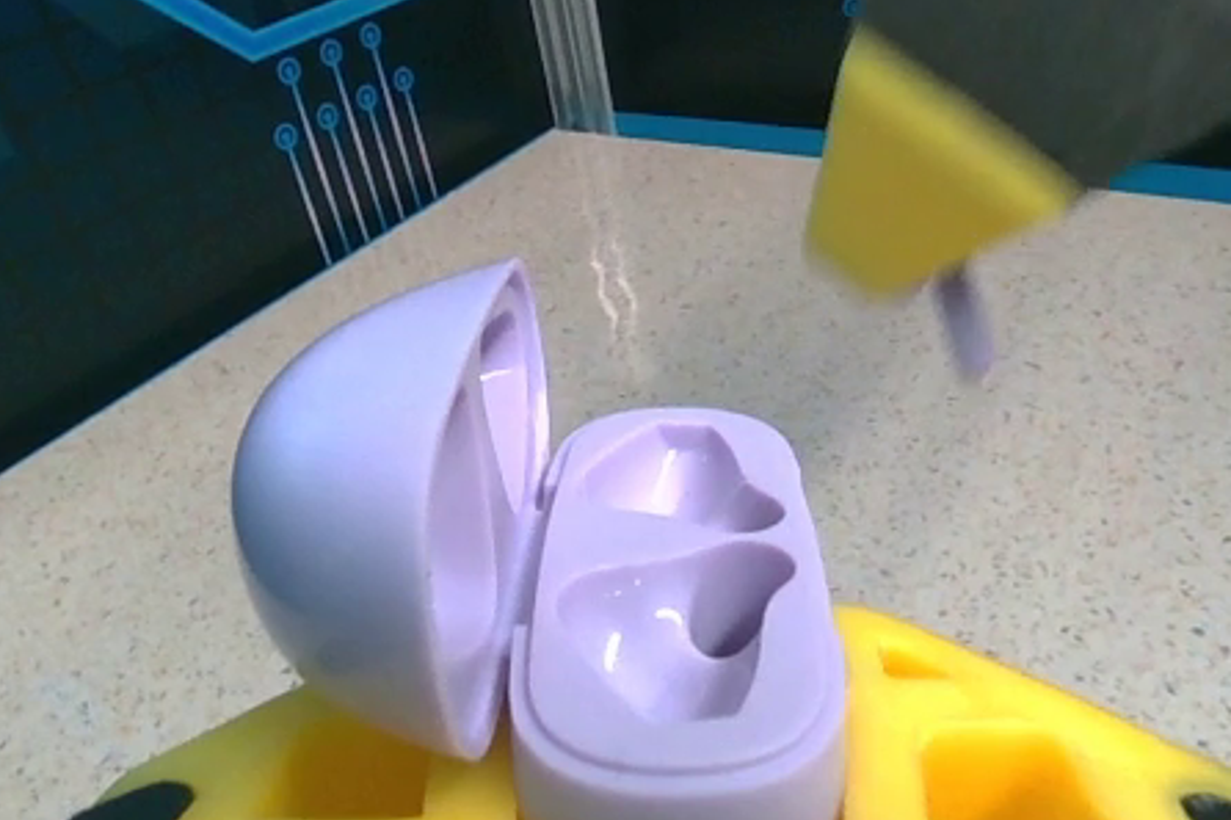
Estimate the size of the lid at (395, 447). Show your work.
True size ≈ 2.8 cm
Opposite edges: (342, 704), (430, 285)
Size in pixels = √((430 - 342)² + (704 - 285)²) = 428 px
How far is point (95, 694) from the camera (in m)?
0.414
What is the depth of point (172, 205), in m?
0.648
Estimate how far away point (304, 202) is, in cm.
73.1
